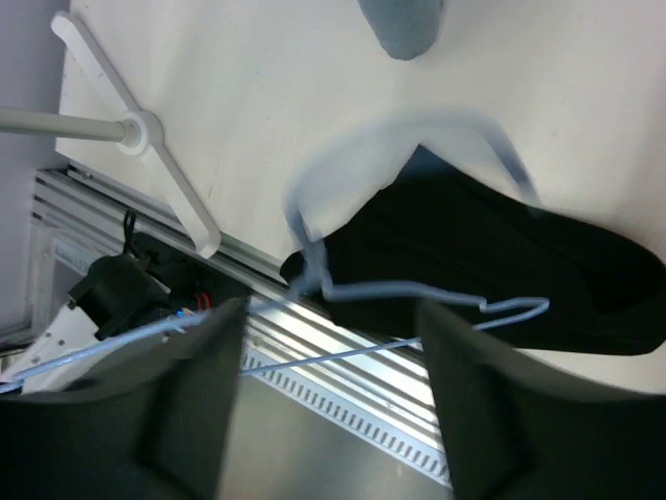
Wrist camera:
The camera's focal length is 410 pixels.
- What margin of depth does the point at (125, 143) have over the point at (598, 232) in centimetres?
- 15.3 centimetres
- Tell me the distance from the viewpoint to the point at (502, 210). Report lengths in centimetres.
- 39.1 centimetres
- From where the camera sits, does the point at (614, 35) lie nearer than the point at (423, 398)? (yes/no)
- yes
- For this image, determine the depth of the point at (313, 46). Report lengths in centimetres.
- 44.0 centimetres
- In this picture, how far from the camera is the point at (453, 118) in centimetres?
- 40.5 centimetres
